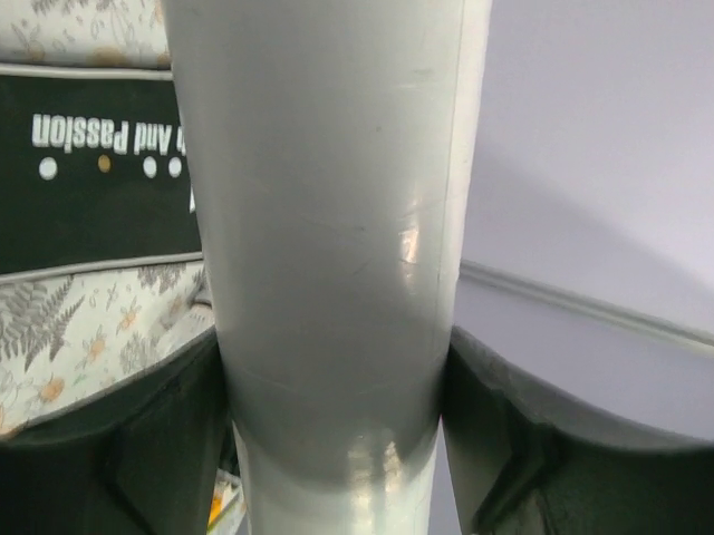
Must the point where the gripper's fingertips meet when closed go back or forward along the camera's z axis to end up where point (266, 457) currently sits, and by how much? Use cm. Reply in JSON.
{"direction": "back", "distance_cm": 3.2}

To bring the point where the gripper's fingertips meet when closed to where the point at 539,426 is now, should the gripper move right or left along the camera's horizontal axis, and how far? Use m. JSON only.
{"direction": "right", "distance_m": 0.032}

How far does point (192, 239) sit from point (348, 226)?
0.353 meters

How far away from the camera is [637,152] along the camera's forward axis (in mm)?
647

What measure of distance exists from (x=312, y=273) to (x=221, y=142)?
2.9cm

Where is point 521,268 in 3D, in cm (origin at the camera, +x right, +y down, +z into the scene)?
(33.1, 0.1, 97.2)

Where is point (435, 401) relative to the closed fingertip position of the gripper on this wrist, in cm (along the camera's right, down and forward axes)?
(2.4, 1.2, -3.3)

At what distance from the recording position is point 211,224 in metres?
0.095

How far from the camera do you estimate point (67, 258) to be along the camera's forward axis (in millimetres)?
289

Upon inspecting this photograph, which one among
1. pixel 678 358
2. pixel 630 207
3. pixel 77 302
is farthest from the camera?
pixel 678 358

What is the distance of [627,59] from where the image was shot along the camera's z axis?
55.0cm

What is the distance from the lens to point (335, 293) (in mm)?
92

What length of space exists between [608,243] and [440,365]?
0.812m

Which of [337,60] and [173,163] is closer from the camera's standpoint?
[337,60]

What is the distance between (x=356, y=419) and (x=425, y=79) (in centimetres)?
7.1

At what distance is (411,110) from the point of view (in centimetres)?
8.1

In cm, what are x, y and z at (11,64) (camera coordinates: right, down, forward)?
(-18.2, -10.7, 24.7)

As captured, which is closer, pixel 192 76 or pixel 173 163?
pixel 192 76

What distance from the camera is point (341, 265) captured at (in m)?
0.090

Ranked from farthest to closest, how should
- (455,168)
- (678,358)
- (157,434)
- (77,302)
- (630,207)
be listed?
1. (678,358)
2. (630,207)
3. (77,302)
4. (455,168)
5. (157,434)

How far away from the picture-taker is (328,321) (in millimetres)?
95

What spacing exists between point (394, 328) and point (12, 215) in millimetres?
246

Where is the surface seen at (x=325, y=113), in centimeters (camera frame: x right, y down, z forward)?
(-0.5, -2.5, 7.8)

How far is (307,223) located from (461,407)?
4.8 cm

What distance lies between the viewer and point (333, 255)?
0.291 feet

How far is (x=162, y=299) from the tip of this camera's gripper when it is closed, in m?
0.327
